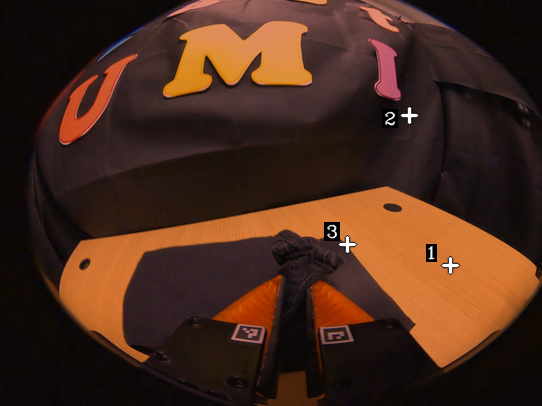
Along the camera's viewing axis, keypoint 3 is 306 millimetres out.
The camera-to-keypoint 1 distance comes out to 184 millimetres.
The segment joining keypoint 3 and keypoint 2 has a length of 588 millimetres.
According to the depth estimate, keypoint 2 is 435 millimetres from the camera.
